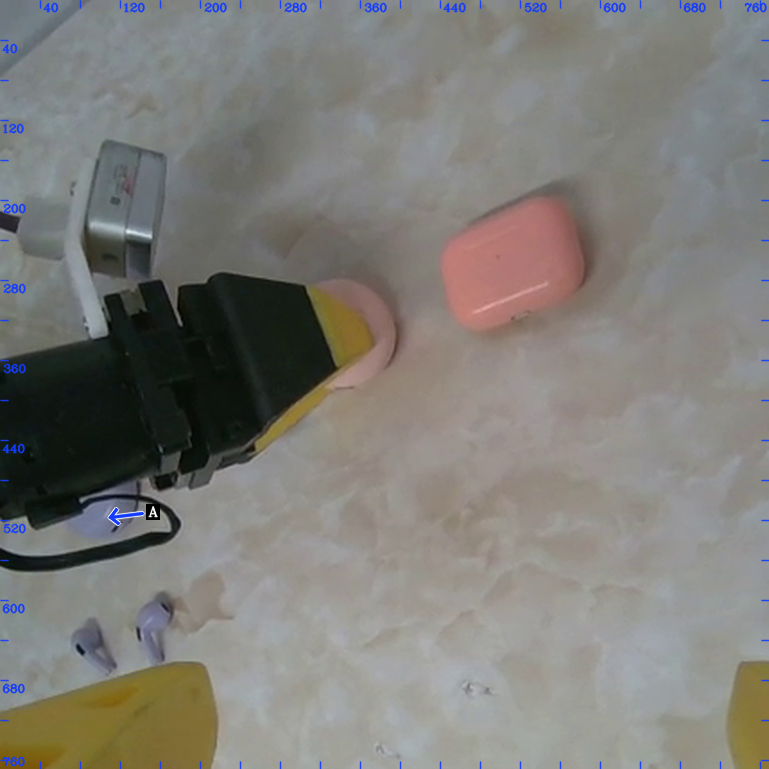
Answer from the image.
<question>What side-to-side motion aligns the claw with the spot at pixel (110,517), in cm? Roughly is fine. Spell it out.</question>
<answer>Nineteen centimetres left.</answer>
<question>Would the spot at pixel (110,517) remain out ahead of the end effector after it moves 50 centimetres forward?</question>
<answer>No.</answer>
